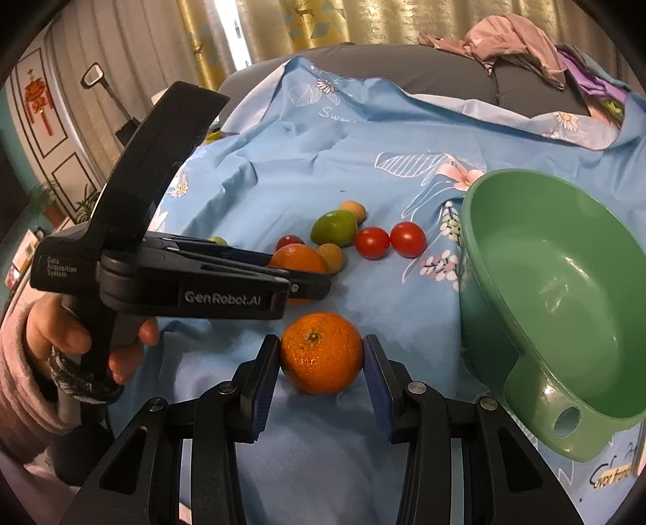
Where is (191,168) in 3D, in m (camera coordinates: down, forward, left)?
(-0.221, 0.421, 0.263)

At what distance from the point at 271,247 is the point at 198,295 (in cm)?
17.2

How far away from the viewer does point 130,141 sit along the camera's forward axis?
0.065 metres

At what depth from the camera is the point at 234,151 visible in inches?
17.48

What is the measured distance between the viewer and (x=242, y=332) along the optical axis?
0.181 metres

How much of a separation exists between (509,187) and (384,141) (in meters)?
0.269

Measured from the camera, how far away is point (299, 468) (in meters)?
0.115

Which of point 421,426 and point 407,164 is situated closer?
point 421,426

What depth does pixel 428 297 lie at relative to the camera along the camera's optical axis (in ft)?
0.513

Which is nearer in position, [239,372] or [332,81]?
[239,372]

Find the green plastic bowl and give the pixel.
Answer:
(537, 387)

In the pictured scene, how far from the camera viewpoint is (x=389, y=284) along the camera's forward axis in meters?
0.195

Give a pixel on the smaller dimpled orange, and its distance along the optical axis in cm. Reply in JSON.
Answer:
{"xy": [321, 359], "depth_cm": 10.3}

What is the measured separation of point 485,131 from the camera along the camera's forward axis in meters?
0.369

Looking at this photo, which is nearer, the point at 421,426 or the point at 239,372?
the point at 421,426

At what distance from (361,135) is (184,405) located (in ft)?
1.536

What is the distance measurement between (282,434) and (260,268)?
99 mm

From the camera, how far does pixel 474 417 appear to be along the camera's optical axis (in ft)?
0.201

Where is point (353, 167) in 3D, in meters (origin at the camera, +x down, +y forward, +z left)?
(-0.141, 0.297, -0.041)
